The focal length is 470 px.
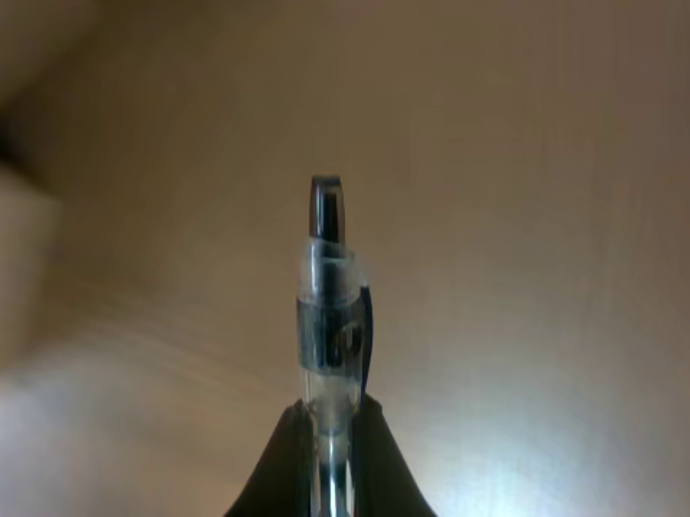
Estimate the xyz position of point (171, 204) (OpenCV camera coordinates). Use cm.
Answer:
(-10.2, -3.2, 27.3)

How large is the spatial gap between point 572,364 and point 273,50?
0.802 feet

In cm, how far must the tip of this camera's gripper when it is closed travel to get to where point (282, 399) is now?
19.6

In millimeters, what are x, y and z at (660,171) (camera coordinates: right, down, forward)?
(170, -47, 252)

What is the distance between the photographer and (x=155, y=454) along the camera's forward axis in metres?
0.291

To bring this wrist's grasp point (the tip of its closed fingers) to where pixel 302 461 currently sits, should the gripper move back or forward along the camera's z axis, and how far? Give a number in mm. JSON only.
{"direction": "back", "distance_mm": 23}

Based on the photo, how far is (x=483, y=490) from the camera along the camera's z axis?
0.911 ft

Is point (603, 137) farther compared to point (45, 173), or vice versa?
point (45, 173)

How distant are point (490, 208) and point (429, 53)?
0.091 metres

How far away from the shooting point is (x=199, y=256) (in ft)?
0.904

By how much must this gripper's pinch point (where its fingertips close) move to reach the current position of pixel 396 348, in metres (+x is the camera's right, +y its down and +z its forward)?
(0.032, 0.018, 0.178)

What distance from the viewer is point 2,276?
286 mm

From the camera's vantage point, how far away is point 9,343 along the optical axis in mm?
291

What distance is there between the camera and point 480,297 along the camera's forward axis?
26.6 cm

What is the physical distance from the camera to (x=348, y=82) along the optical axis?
259mm

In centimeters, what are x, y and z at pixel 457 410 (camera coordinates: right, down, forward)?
(6.6, 8.9, 27.4)

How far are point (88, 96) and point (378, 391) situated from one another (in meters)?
0.244

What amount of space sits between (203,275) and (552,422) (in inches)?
8.71

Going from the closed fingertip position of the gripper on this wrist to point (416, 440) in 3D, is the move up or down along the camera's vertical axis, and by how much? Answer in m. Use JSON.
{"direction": "down", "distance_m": 0.073}

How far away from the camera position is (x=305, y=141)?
0.264m

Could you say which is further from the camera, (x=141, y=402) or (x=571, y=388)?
(x=141, y=402)

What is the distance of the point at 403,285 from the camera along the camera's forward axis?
0.268 m

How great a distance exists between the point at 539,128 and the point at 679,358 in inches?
5.90

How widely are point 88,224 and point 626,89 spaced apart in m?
0.314
